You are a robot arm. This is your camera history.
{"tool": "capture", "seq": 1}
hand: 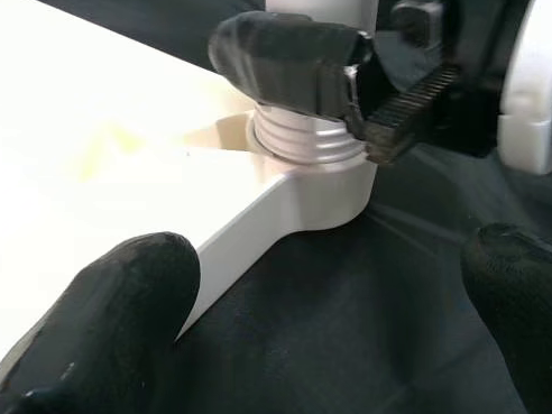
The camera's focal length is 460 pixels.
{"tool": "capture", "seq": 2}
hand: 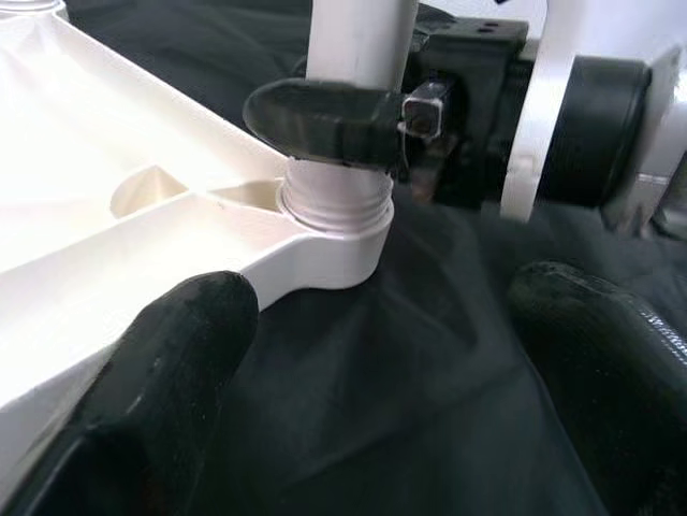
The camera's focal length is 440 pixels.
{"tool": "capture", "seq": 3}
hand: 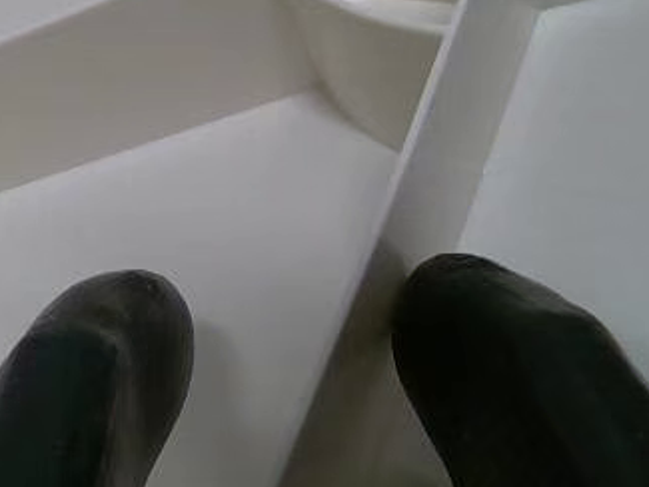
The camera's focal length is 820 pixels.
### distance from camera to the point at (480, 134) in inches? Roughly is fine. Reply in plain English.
Around 5 inches.

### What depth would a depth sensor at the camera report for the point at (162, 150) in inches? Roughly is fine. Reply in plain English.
That's 6 inches.

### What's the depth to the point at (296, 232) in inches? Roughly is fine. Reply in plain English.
Close to 5 inches.

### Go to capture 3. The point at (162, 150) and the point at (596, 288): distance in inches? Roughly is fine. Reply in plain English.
Estimated: 3 inches.

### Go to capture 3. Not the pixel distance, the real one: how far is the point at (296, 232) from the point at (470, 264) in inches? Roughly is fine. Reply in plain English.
It's about 2 inches.

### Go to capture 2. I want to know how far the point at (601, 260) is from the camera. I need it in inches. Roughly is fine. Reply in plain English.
Around 9 inches.

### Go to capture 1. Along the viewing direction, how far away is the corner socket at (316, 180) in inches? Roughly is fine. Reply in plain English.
Estimated at 6 inches.

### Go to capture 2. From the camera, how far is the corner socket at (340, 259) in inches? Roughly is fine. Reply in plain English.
It's 7 inches away.

